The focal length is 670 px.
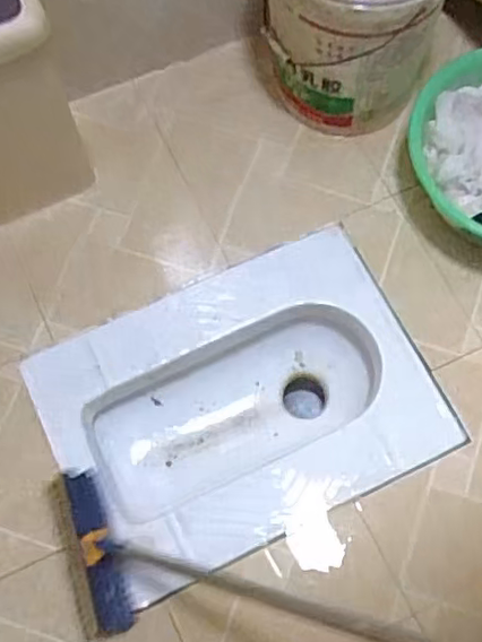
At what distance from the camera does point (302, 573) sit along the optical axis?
3.022ft

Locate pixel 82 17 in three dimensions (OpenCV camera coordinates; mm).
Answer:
(-241, -461, 1127)

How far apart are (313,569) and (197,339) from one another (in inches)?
15.33

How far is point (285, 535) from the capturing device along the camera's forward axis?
0.94 m

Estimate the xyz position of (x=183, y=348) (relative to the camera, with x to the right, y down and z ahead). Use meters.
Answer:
(-0.086, 0.049, 1.056)

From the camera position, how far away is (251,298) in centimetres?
107.3

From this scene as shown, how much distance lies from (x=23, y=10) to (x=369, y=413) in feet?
2.25

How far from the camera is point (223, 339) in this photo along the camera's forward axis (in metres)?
1.06

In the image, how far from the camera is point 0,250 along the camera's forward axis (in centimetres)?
113.1

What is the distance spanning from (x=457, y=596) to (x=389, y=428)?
25.8 cm

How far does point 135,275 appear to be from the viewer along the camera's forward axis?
111.7 cm

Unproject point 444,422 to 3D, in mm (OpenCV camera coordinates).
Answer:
(306, 156, 977)

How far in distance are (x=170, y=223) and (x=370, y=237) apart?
1.063 ft

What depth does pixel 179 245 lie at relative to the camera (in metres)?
1.11

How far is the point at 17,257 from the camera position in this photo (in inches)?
44.55

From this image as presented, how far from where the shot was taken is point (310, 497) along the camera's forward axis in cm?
95.3

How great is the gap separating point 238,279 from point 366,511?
1.339ft
